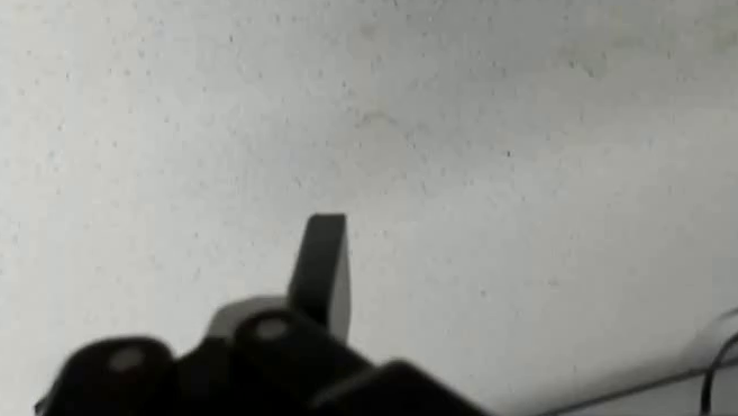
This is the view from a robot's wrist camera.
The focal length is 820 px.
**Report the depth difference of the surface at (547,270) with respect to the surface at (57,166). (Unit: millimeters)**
Approx. 100 millimetres

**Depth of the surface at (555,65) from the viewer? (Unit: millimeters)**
Approx. 518 millimetres

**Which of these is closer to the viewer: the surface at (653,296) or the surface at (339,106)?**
The surface at (339,106)

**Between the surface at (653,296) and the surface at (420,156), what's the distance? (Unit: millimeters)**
Approx. 245 millimetres

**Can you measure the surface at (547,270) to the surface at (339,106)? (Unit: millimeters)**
Approx. 218 millimetres

